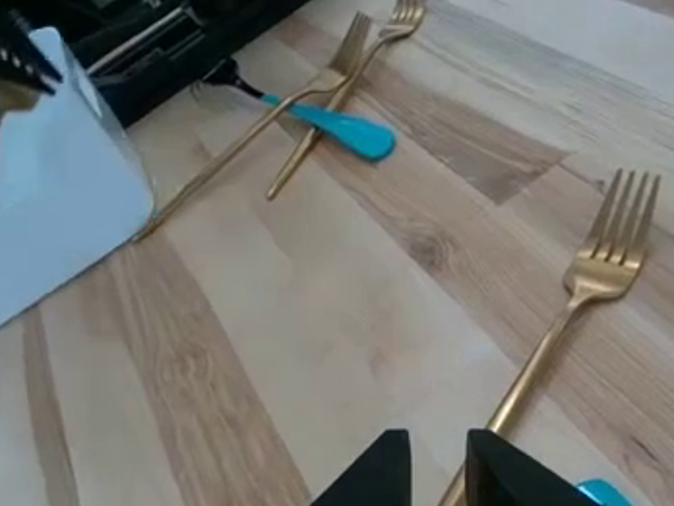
If the gripper shifted slightly right, as seen from its camera, would its distance to the gold fork seen at [583, 289] become smaller or larger?
Smaller.
Seen from the wrist camera, if the gold fork seen at [583, 289] were carried over to a box held by the gripper, which way would the gold fork seen at [583, 289] move, left or right?
Left.
